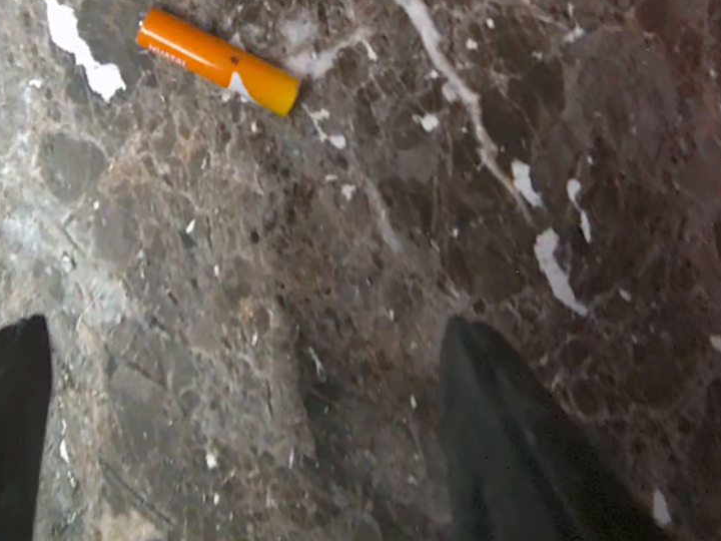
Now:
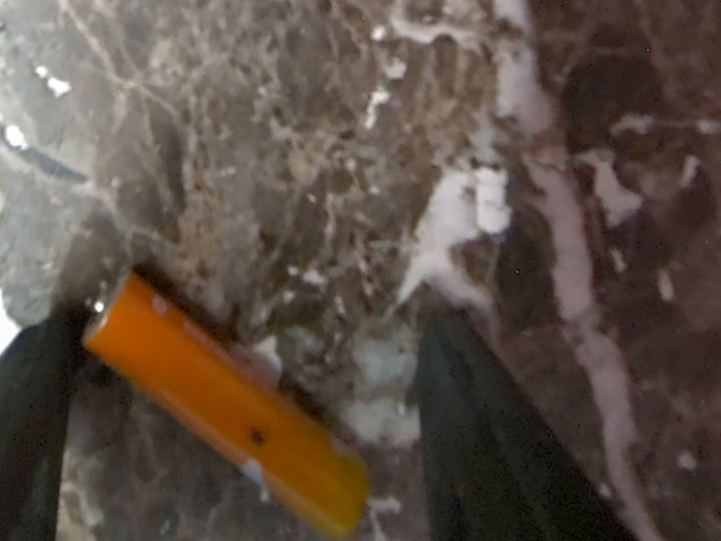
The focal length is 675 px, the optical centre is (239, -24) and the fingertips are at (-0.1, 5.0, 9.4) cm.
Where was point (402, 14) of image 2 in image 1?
out of view
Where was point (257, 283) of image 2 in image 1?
[222, 5]
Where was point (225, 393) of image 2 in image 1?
[212, 47]
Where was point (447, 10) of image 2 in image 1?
out of view
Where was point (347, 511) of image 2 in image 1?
[291, 95]
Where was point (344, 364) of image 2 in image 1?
[277, 37]
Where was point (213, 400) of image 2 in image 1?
[204, 49]
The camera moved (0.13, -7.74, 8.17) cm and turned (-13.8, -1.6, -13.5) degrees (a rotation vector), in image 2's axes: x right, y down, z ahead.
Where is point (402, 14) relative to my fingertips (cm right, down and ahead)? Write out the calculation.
In image 1: out of view, so can't triangulate
Depth: about 9.1 cm
Right of the camera = (x - centre x) * depth / focal length = (402 - 239) * 9.1 / 675 = 2.2 cm
Down from the camera = (y - centre y) * depth / focal length = (14 - (-24)) * 9.1 / 675 = 0.5 cm
Offset = (right, down, depth) - fingertips = (2.2, 0.5, 9.1) - (-0.1, 5.0, 9.4) = (2.3, -4.5, -0.3) cm
Between the fingers? no
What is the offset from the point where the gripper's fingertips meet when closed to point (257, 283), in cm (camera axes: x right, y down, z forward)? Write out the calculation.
In image 1: (222, 5)
Lens distortion: small
Without the rotation = (222, 5) rotated by (13.8, 1.6, 13.5) degrees = (254, -160)
Shift in y = -160 - 283 = -443 px
Pixels from centre = -160 - (-24) = -136 px
Depth = (focal length * move down - pixels from centre * move ahead) / shift = (675 * (-7.74) - (-136) * 8.17) / (-443) = (-5224.5 - (-1111.12)) / (-443) = -4113.38 / (-443) = 9.3 cm
Right of the camera: about 0.3 cm
Down from the camera: about 3.9 cm
Offset = (right, down, depth) - fingertips = (0.3, 3.9, 9.3) - (-0.1, 5.0, 9.4) = (0.4, -1.1, -0.1) cm
Between the fingers? maybe
